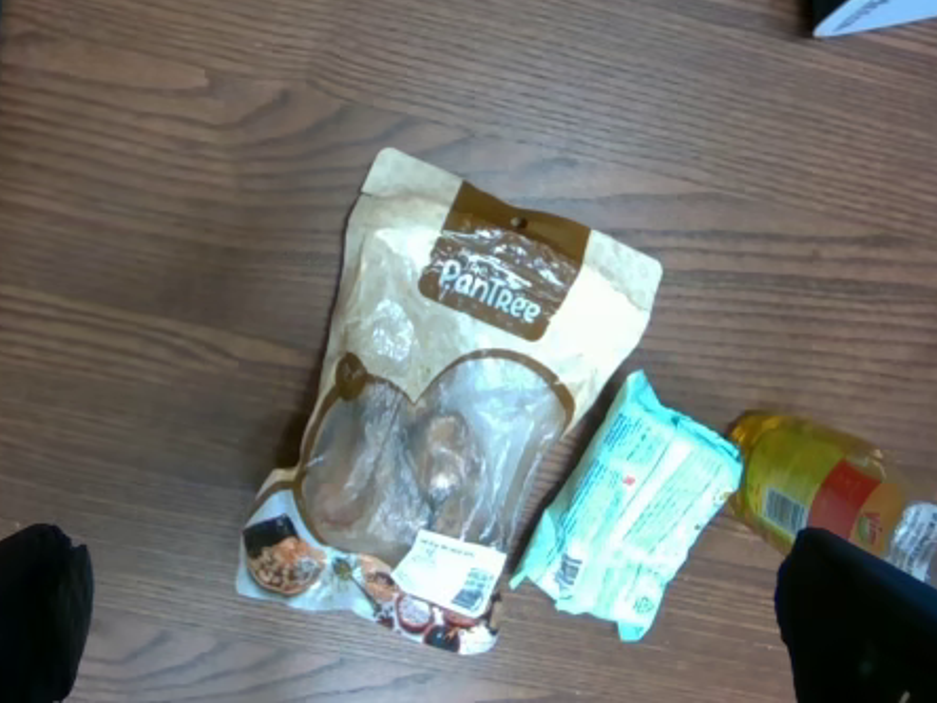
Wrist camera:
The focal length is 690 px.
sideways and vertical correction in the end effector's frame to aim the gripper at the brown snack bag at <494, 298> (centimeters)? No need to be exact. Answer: 4 centimeters right, 6 centimeters down.
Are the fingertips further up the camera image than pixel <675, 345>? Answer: No.
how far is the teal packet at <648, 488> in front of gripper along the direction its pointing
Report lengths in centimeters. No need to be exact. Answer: 20 centimeters.
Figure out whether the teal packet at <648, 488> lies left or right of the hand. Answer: Right.
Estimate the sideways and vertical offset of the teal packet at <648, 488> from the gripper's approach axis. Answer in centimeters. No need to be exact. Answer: 12 centimeters right, 15 centimeters down.
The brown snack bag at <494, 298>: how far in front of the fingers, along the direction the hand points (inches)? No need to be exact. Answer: 9 inches.
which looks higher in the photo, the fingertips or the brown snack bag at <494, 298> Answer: The brown snack bag at <494, 298>.
